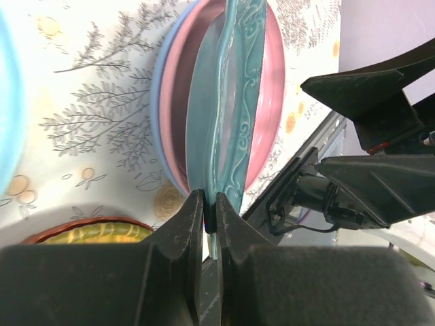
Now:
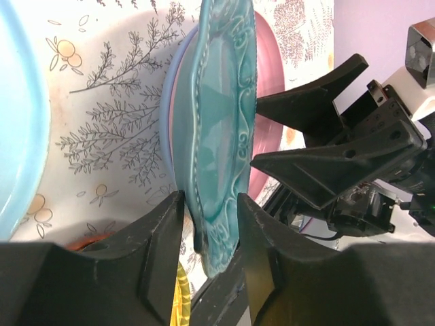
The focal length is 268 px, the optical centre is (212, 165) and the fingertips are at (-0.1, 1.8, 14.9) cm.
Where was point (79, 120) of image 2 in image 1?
[64, 101]
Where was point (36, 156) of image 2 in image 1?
[15, 136]
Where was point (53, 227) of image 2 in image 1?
[38, 209]
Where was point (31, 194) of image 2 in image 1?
[10, 175]
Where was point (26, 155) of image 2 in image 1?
[5, 135]
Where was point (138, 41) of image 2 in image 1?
[128, 21]
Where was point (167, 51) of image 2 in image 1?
[159, 33]
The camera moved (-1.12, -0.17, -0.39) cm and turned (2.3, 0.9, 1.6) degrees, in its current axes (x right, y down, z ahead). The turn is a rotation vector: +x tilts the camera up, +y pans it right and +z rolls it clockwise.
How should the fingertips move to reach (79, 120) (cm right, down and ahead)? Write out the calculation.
In image 1: (64, 101)
Lens distortion: small
Corrected for the turn = (64, 101) rotated by (-2.3, -0.9, -1.6) degrees = (58, 116)
Parallax in x = 58 - 79 = -21 px
Pixels from centre = 58 - 212 = -154 px
Depth = (focal length × move right - pixels from centre × move ahead) / parallax = (268 × (-1.12) - (-154) × (-0.39)) / (-21) = (-300.16 - 60.06) / (-21) = -360.22 / (-21) = 17.2 cm
Right of the camera = (x - centre x) × depth / focal length = (79 - 212) × 17.2 / 268 = -8.5 cm
Down from the camera = (y - centre y) × depth / focal length = (120 - 165) × 17.2 / 268 = -2.9 cm
From the fingertips = (right, down, depth) - fingertips = (-8.5, -2.9, 17.2) - (-0.1, 1.8, 14.9) = (-8.4, -4.7, 2.3) cm
Between the fingers? no
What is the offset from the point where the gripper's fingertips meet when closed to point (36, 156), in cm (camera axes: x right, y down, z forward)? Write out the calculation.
In image 1: (15, 136)
Lens distortion: small
Corrected for the turn = (15, 136) rotated by (-2.3, -0.9, -1.6) degrees = (8, 152)
Parallax in x = 8 - 36 = -28 px
Pixels from centre = 8 - 212 = -204 px
Depth = (focal length × move right - pixels from centre × move ahead) / parallax = (268 × (-1.12) - (-204) × (-0.39)) / (-28) = (-300.16 - 79.56) / (-28) = -379.72 / (-28) = 13.6 cm
Right of the camera ≈ -9.1 cm
Down from the camera ≈ -0.5 cm
From the fingertips = (right, down, depth) - fingertips = (-9.1, -0.5, 13.6) - (-0.1, 1.8, 14.9) = (-9.0, -2.3, -1.3) cm
Between the fingers? no
